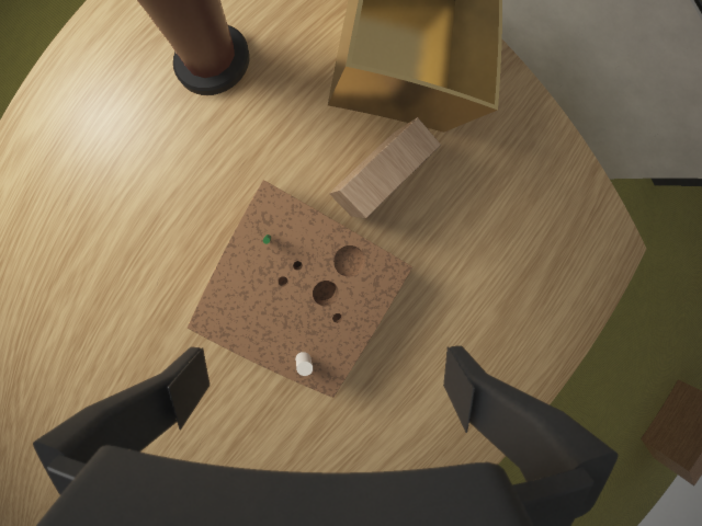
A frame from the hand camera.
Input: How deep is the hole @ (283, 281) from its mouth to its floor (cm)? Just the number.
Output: 0.9
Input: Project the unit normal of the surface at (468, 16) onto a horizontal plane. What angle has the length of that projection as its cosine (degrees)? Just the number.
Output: 0
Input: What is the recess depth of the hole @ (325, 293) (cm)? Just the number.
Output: 2.3
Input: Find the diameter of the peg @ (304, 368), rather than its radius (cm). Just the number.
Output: 1.6
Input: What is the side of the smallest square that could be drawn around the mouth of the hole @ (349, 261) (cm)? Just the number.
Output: 3.2
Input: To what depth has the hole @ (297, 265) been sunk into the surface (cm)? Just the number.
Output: 1.8
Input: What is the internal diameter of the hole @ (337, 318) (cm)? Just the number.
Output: 1.1
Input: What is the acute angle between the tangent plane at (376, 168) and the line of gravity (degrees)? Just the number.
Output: 90
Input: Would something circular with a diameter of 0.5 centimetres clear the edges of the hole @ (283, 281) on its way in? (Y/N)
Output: Y
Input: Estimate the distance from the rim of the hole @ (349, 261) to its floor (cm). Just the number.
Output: 1.1
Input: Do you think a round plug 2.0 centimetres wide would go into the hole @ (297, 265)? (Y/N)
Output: N
